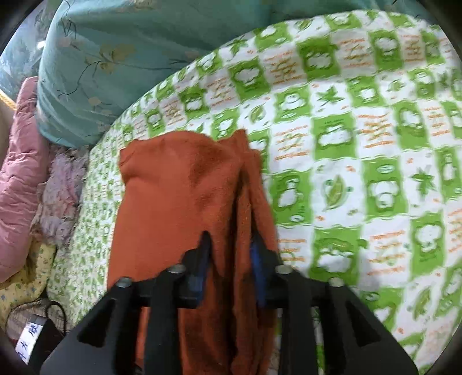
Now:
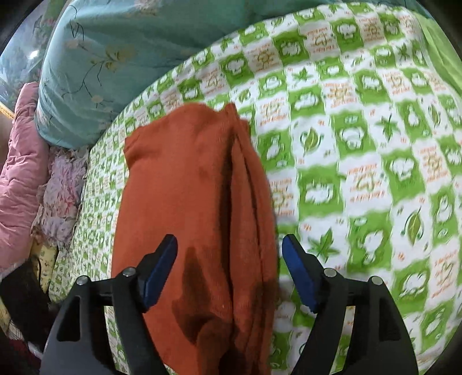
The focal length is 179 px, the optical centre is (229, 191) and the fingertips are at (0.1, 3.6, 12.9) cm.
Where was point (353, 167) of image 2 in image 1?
[378, 233]
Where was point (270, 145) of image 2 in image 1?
[285, 189]
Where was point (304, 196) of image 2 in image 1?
[318, 260]
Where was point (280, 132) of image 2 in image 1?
[299, 174]
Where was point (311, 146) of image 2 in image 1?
[334, 199]
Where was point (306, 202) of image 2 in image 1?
[319, 267]
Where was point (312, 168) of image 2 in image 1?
[332, 229]
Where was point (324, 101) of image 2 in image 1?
[356, 139]
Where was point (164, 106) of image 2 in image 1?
[164, 116]
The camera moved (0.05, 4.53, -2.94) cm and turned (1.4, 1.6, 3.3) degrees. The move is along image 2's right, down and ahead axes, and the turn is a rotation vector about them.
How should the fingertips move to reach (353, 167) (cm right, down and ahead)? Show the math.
In image 1: (378, 233)
Lens distortion: too large to triangulate
Estimated depth ≈ 12.1 cm
Right of the camera ≈ 10.3 cm
Down from the camera ≈ -2.0 cm
Offset = (right, down, depth) − fingertips = (10.3, -2.0, 12.1) − (0.1, 3.6, 12.9) = (10.2, -5.6, -0.8) cm
Between the fingers? no
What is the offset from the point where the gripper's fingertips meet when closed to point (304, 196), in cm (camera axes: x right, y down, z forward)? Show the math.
In image 1: (318, 260)
Lens distortion: too large to triangulate
Estimated depth ≈ 14.0 cm
Right of the camera ≈ 6.3 cm
Down from the camera ≈ 0.4 cm
Offset = (right, down, depth) − fingertips = (6.3, 0.4, 14.0) − (0.1, 3.6, 12.9) = (6.2, -3.2, 1.1) cm
Between the fingers? no
